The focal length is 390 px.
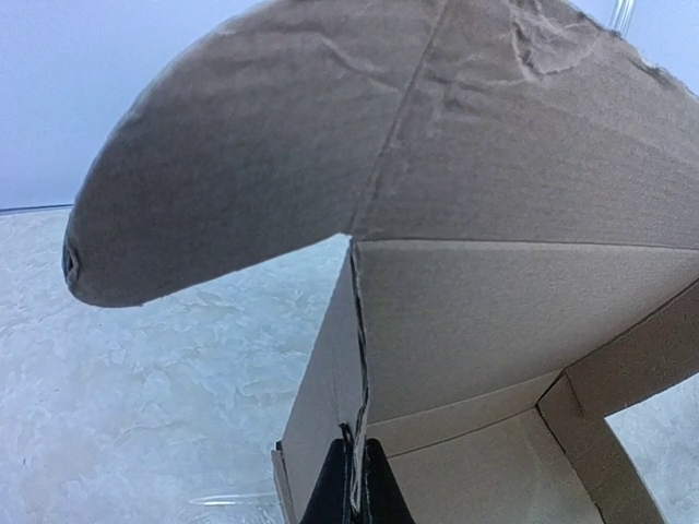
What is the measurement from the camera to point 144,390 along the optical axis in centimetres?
28.2

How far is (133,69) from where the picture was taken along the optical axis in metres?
0.405

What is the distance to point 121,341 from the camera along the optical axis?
1.027 ft

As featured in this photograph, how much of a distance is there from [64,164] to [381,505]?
0.601m

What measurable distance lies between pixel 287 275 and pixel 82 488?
0.993 ft

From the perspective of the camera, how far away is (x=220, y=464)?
0.250 metres

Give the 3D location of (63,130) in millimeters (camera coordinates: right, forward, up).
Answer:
(-402, 415, 185)

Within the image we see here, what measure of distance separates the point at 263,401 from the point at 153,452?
4.01 inches

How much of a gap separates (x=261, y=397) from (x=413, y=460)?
135 mm

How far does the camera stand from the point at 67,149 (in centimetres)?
43.3

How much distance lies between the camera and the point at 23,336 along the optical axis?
28.1cm

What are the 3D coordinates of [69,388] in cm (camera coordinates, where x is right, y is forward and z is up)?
(-24.3, 26.0, -10.9)

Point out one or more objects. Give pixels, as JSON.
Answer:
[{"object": "rounded lid ear", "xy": [251, 164]}]

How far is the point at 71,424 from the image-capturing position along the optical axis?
23.7cm

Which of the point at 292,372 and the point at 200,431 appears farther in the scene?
the point at 292,372

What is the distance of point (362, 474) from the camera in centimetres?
7.4

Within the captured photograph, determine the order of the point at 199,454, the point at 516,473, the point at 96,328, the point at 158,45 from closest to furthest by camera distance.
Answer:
the point at 199,454 → the point at 516,473 → the point at 96,328 → the point at 158,45

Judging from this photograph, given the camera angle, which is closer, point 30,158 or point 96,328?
point 96,328
